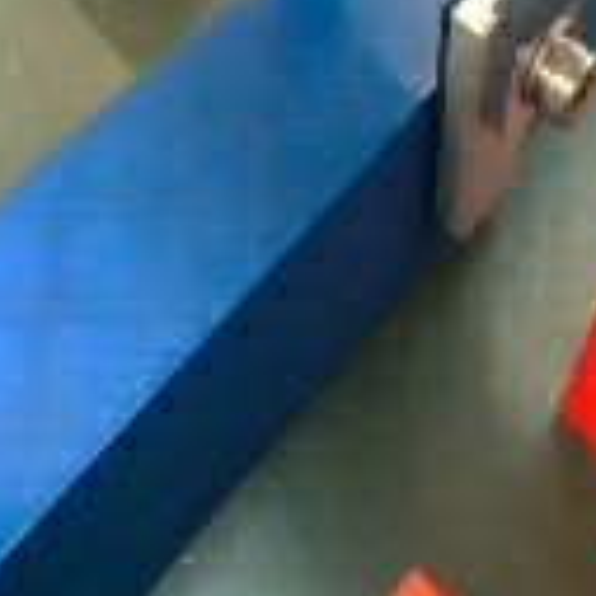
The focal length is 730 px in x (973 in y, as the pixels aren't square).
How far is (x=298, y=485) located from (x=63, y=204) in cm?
5.5

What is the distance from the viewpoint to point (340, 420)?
0.447ft

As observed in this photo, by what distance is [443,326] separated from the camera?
0.143 m

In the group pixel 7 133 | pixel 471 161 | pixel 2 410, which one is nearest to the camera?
pixel 2 410

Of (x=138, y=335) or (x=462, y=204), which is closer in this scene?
(x=138, y=335)

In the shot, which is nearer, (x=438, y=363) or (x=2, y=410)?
(x=2, y=410)

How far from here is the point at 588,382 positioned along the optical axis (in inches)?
4.79

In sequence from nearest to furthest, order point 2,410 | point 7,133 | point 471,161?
point 2,410
point 471,161
point 7,133

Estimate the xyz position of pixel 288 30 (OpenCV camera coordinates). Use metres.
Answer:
(-0.002, -0.039, 0.141)

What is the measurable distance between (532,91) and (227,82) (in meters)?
0.056

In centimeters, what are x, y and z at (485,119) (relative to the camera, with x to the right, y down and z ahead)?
(3.4, -2.4, 12.9)

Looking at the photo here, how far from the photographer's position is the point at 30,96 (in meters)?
0.173

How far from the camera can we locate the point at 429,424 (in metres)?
0.135

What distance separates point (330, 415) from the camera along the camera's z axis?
5.38 inches

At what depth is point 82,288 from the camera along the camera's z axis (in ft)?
0.392

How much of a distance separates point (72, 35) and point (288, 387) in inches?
3.60

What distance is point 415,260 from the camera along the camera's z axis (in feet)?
0.477

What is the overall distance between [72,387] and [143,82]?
4.8cm

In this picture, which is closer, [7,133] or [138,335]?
[138,335]

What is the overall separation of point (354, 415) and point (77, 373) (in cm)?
5.0

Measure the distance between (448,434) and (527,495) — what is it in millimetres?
16

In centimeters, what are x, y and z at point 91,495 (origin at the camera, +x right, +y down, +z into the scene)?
(-3.0, 2.2, 11.1)

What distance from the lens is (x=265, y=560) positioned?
0.127 m
